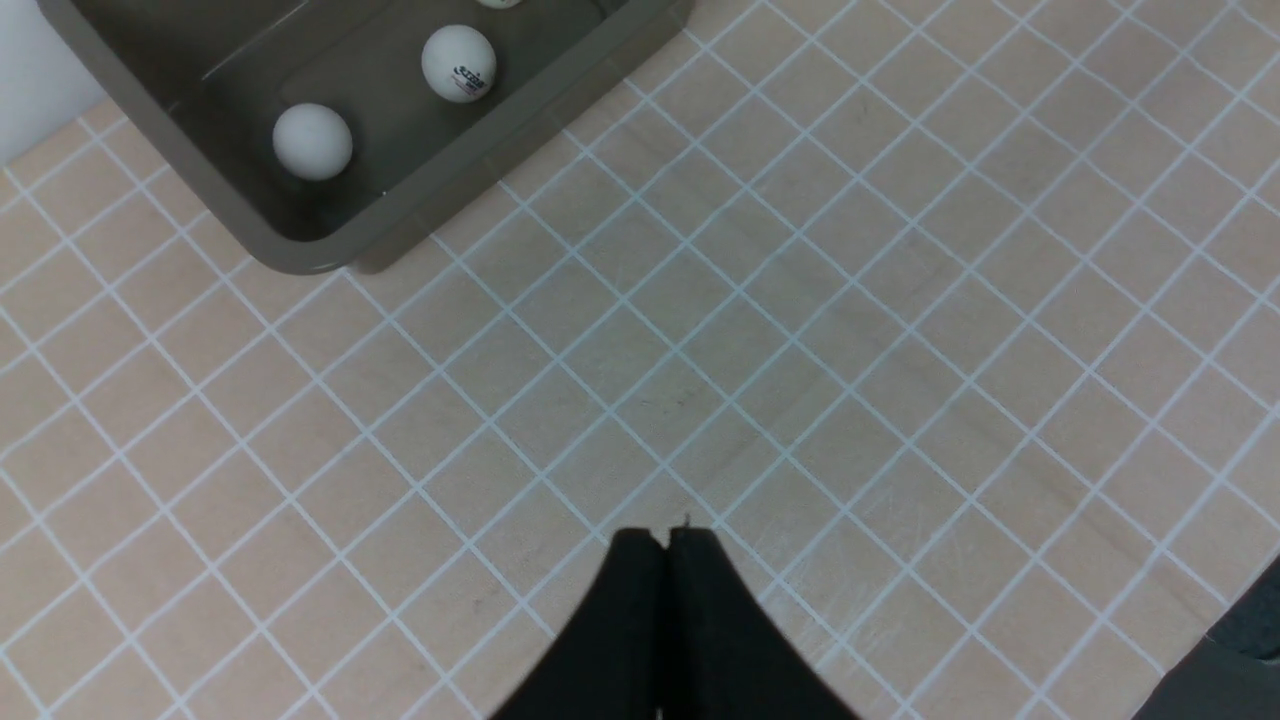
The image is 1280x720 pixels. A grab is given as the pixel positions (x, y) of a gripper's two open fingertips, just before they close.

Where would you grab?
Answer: [[275, 186], [371, 131]]

